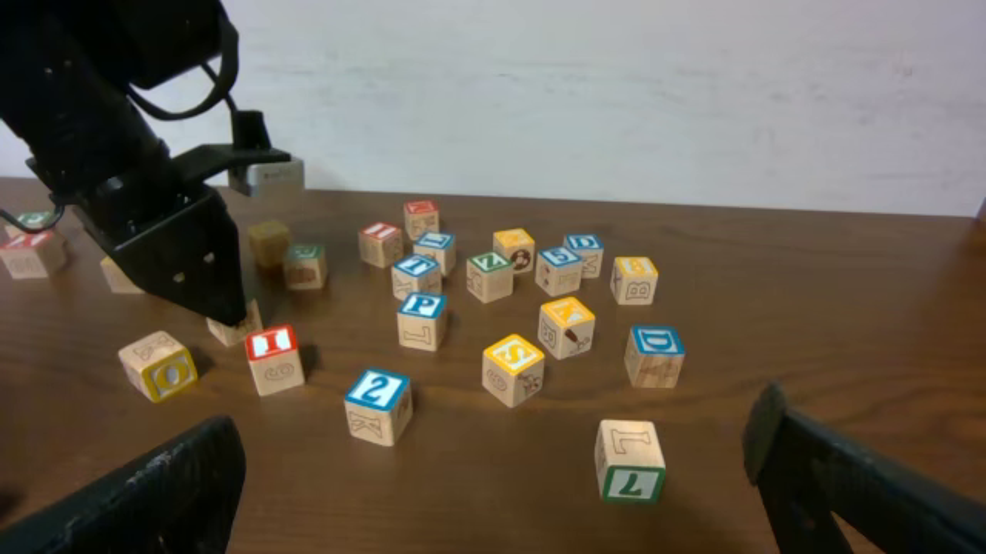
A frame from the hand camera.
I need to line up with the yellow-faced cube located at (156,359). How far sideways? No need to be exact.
8 in left
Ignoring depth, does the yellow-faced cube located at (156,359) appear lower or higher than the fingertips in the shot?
Higher
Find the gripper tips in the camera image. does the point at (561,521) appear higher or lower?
Lower
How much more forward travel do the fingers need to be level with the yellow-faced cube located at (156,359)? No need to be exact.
About 7 in
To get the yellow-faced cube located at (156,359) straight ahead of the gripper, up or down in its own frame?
Down
